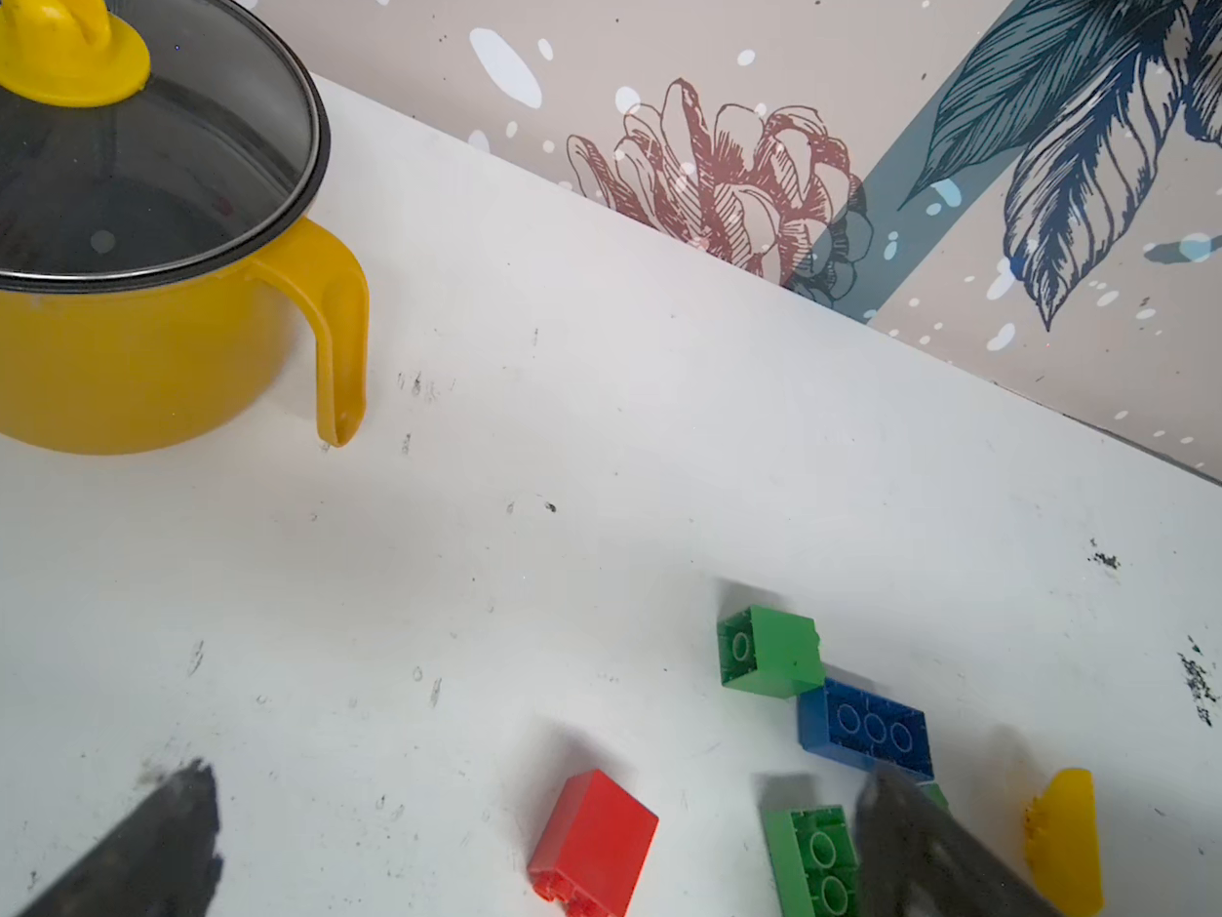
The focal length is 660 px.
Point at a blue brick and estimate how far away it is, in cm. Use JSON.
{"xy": [857, 727], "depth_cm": 33.0}
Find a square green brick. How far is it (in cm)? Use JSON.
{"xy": [766, 642], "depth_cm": 32.4}
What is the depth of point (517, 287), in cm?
43.4
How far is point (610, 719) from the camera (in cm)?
31.0
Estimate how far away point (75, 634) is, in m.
0.25
